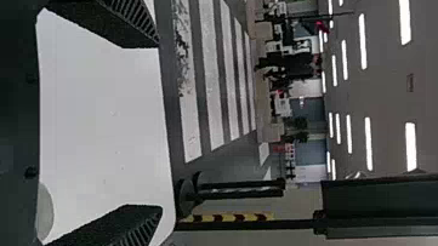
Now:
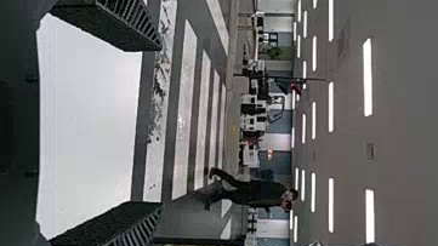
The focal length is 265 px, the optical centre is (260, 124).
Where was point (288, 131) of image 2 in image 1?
[317, 76]
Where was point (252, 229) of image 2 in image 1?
[292, 175]
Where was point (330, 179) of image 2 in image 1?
[366, 119]
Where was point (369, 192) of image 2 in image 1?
[409, 125]
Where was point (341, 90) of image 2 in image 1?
[373, 19]
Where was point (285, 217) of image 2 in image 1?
[322, 161]
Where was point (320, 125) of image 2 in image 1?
[352, 64]
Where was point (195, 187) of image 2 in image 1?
[232, 137]
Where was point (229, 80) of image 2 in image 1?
[251, 28]
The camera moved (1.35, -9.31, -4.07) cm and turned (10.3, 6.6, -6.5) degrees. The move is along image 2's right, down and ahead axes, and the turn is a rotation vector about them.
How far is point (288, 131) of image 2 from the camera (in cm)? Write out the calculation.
In image 1: (317, 76)
Lens distortion: small
With the camera's turn undone = (317, 76) rotated by (-10.3, -6.6, 6.5) degrees = (287, 129)
Parallax in y = 129 - 131 = -2 px, too small to triangulate
Depth by eye ≈ 1233.3 cm
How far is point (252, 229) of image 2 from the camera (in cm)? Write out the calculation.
In image 1: (292, 175)
Lens distortion: small
With the camera's turn undone = (292, 175) rotated by (-10.3, -6.6, 6.5) degrees = (253, 228)
Parallax in x = 253 - 252 = 1 px, too small to triangulate
Depth by eye ≈ 1272.9 cm
